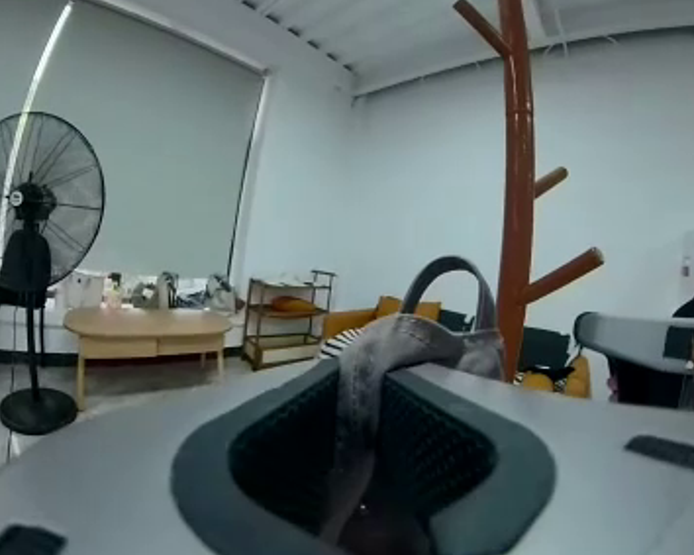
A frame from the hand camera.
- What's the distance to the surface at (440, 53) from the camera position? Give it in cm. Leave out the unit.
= 199.7
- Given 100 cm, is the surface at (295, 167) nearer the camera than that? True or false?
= False.
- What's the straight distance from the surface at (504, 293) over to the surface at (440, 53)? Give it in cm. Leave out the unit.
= 263.7
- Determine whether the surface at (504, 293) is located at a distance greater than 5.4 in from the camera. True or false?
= True.
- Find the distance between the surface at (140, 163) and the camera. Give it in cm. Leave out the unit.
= 177.9
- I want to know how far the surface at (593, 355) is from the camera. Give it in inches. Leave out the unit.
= 61.6
